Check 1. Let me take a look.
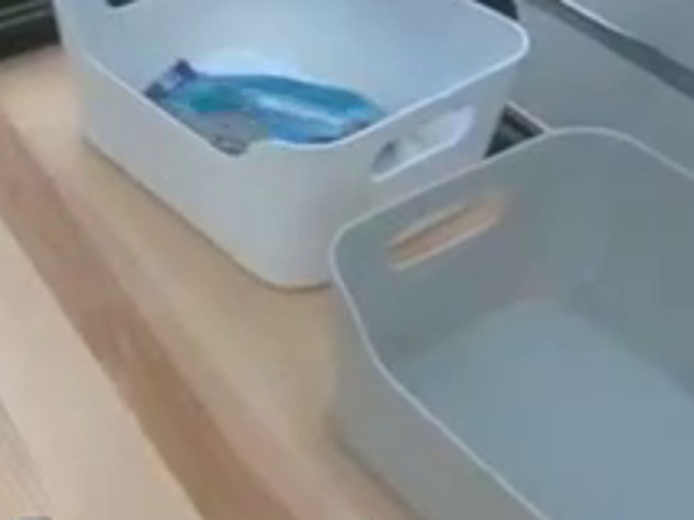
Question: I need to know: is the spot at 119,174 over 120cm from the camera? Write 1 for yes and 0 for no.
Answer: 0

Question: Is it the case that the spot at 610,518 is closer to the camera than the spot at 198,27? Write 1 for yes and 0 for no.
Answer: 1

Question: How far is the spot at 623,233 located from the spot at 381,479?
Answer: 13.6cm

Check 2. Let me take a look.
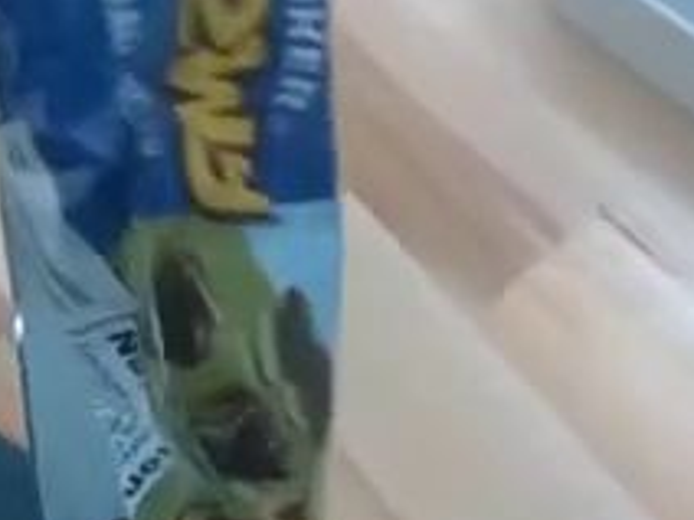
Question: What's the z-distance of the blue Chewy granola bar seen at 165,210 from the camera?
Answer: 7.6cm

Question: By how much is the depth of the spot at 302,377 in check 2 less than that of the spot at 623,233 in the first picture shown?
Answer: 36.5cm

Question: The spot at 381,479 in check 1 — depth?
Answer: 39.6cm

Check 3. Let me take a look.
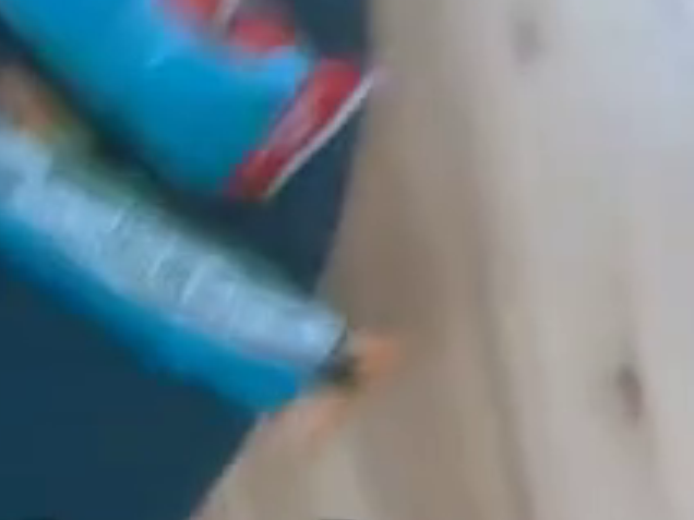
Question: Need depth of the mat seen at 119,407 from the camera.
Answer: 24.3cm

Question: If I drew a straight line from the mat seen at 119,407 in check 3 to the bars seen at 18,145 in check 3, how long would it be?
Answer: 6.6cm

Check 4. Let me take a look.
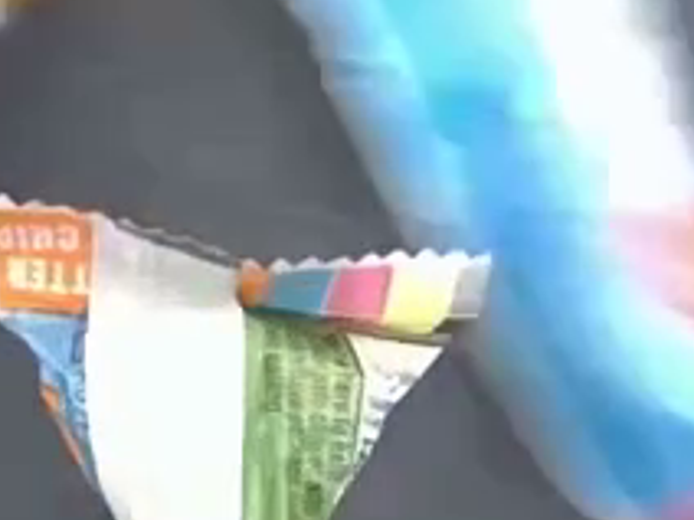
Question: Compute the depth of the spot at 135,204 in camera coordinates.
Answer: 15.5cm

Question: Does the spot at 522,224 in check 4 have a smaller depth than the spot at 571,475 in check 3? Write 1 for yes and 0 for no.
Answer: 1

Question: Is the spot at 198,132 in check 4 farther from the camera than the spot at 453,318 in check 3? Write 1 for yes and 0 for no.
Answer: 0

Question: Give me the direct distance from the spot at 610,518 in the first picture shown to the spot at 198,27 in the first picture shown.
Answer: 34.5cm

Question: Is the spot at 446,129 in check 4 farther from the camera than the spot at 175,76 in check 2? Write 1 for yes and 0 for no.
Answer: 1

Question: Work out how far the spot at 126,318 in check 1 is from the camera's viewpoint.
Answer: 45.3cm

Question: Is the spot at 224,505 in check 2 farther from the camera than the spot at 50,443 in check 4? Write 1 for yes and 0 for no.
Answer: 0

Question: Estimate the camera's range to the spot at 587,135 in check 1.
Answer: 43.5cm

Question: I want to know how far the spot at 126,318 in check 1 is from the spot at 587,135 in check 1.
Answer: 19.4cm

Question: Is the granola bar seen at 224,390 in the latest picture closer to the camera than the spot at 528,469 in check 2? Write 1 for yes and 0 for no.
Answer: 1

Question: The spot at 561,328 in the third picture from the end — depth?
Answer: 26.8cm

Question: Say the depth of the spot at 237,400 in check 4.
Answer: 8.9cm

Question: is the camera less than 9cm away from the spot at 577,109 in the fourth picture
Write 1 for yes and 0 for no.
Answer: 0

